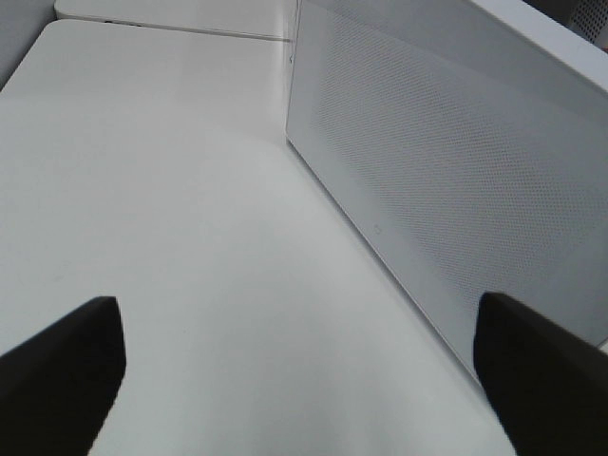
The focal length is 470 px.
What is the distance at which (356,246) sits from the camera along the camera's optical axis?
0.456m

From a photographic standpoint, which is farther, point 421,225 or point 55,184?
point 55,184

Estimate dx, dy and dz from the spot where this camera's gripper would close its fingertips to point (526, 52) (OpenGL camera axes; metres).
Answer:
(0.116, 0.111, -0.123)

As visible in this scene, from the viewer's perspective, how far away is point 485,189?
0.981 feet

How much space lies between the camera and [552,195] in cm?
25.8

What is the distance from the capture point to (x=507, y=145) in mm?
273

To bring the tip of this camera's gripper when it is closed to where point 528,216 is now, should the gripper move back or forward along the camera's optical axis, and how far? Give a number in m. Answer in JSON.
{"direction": "forward", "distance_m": 0.156}

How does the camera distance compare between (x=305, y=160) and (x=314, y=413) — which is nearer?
(x=314, y=413)

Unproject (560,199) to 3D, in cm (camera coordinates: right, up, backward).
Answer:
(13.9, 0.4, -25.4)

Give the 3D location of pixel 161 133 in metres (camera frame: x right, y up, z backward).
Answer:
(-0.160, 0.084, -0.534)

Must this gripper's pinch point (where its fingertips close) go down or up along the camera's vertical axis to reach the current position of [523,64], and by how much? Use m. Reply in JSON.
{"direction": "up", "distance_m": 0.106}

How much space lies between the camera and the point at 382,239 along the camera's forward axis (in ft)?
1.417

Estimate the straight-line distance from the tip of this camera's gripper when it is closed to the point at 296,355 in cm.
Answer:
27.4

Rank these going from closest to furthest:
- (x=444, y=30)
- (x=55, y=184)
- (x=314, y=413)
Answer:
(x=444, y=30), (x=314, y=413), (x=55, y=184)

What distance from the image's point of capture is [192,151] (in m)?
0.520

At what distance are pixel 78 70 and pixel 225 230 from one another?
31.5 cm

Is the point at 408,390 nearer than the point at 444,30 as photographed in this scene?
No

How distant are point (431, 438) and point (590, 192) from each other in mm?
215

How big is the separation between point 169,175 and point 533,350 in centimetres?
44.4

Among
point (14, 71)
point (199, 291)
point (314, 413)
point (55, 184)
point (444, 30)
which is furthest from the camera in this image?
point (14, 71)

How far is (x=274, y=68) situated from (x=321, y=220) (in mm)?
263

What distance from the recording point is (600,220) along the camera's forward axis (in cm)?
23.8

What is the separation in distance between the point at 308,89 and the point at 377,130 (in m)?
0.111

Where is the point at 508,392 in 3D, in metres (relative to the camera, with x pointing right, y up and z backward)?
(0.046, -0.042, -0.106)

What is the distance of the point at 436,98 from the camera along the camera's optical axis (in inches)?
12.26

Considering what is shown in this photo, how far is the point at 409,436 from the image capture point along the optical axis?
1.142ft

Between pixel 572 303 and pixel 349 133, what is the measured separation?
0.223 meters
